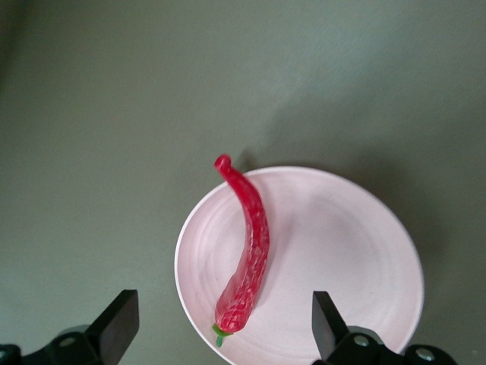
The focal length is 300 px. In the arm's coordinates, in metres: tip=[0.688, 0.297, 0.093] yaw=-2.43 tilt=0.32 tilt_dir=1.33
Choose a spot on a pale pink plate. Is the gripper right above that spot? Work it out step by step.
Pale pink plate: pixel (342, 251)
Where the gripper would land: (254, 243)
Gap right in the image ≈ 0.066 m
Gap up in the image ≈ -0.014 m
Image right, in the arm's axes = (cos(yaw), sin(yaw)) = (cos(-2.43), sin(-2.43)) = (-0.757, -0.653)
Image up, in the arm's axes = (-sin(yaw), cos(yaw)) = (0.653, -0.757)
Move = gap right × image right + gap up × image up = 0.066 × (-0.757, -0.653) + (-0.014) × (0.653, -0.757) = (-0.059, -0.033) m
New position = tip + move = (0.688, 0.297) + (-0.059, -0.033) = (0.629, 0.264) m
Distance to move = √((-0.059)² + (-0.033)²) = 0.068 m
Lined up (within 0.02 m)? 0.068 ≥ 0.02, so no
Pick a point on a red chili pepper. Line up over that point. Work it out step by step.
Red chili pepper: pixel (247, 255)
Where the gripper would land: (254, 243)
Gap right in the image ≈ -0.007 m
Gap up in the image ≈ -0.011 m
Image right, in the arm's axes = (cos(yaw), sin(yaw)) = (cos(-2.43), sin(-2.43)) = (-0.757, -0.653)
Image up, in the arm's axes = (-sin(yaw), cos(yaw)) = (0.653, -0.757)
Move = gap right × image right + gap up × image up = -0.007 × (-0.757, -0.653) + (-0.011) × (0.653, -0.757) = (-0.002, 0.013) m
New position = tip + move = (0.688, 0.297) + (-0.002, 0.013) = (0.686, 0.310) m
Distance to move = √((-0.002)² + 0.013²) = 0.013 m
Lined up already (within 0.02 m)? 0.013 < 0.02, so yes
